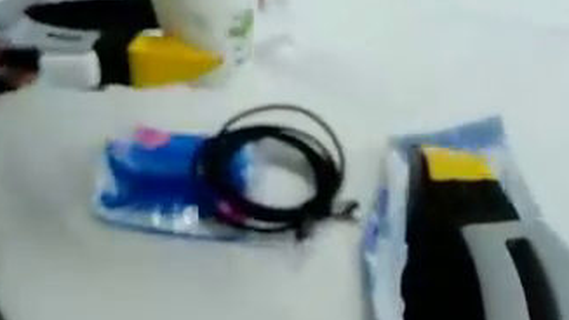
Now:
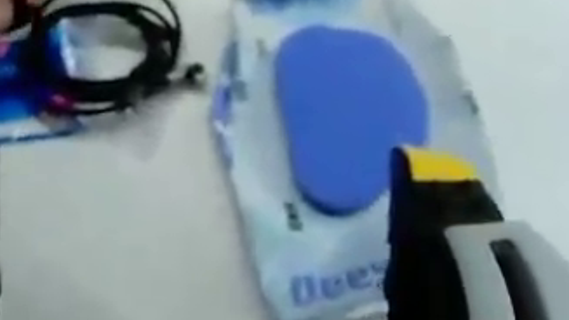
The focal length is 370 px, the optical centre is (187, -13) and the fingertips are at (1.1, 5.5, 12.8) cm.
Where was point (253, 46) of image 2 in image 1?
[401, 192]
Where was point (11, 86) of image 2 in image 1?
[177, 184]
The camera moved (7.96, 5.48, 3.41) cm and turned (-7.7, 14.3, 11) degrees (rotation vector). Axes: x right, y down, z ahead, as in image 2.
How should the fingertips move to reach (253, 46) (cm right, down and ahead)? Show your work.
Same point in image 1: (401, 192)
Lens distortion: too large to triangulate
Depth ≈ 21.9 cm
Right of the camera = (x − centre x) × depth / focal length = (253 − 187) × 21.9 / 370 = 3.9 cm
Down from the camera = (y − centre y) × depth / focal length = (46 − (-13)) × 21.9 / 370 = 3.5 cm
Offset = (right, down, depth) − fingertips = (3.9, 3.5, 21.9) − (1.1, 5.5, 12.8) = (2.8, -2.0, 9.1) cm
If I closed now, would that point be between the fingertips? no
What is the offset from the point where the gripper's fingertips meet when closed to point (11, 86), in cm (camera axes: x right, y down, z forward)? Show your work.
Same point in image 1: (177, 184)
Lens distortion: too large to triangulate
Depth ≈ 23.9 cm
Right of the camera ≈ -12.8 cm
Down from the camera ≈ 7.2 cm
Offset = (right, down, depth) − fingertips = (-12.8, 7.2, 23.9) − (1.1, 5.5, 12.8) = (-13.9, 1.7, 11.1) cm
If I closed now, would that point be between the fingertips? no
